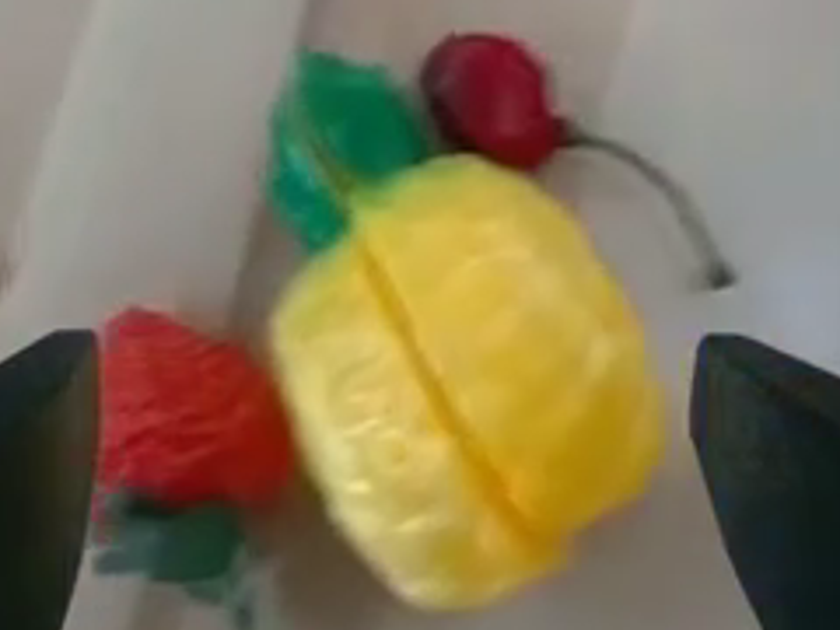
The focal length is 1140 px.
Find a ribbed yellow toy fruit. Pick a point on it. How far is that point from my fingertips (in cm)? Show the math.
Where the fingertips would meet: at (401, 382), depth ≈ 11.0 cm
Ribbed yellow toy fruit: at (470, 383), depth ≈ 13.4 cm
Forward = object depth - fingertip depth = 13.4 - 11.0 = 2.4 cm
Right of the fingertips ≈ 1.1 cm
Down from the fingertips ≈ 0.5 cm
Total distance = √(forward² + right² + down²) = √(2.4² + 1.1² + 0.5²) = 2.7 cm
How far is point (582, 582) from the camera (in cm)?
17.0
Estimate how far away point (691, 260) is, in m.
0.177
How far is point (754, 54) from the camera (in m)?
0.182
